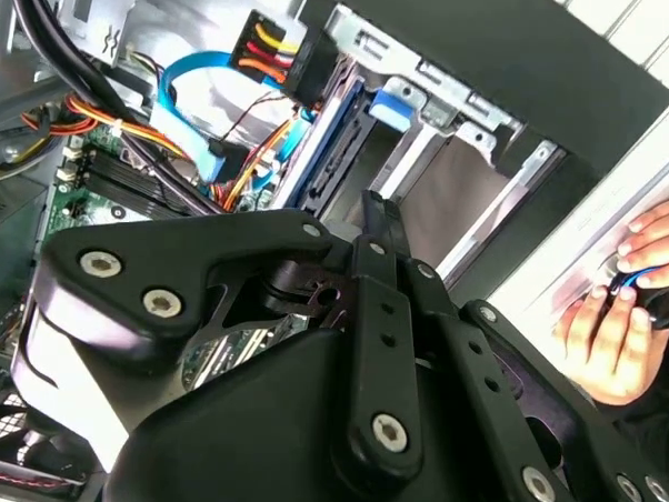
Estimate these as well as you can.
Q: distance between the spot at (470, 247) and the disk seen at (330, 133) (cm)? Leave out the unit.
8.0

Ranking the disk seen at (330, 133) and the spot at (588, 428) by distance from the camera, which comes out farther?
disk seen at (330, 133)

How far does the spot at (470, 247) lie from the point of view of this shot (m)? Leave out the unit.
0.196

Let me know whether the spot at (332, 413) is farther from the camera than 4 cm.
Yes

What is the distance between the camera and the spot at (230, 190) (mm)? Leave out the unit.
289

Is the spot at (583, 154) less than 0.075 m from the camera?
No

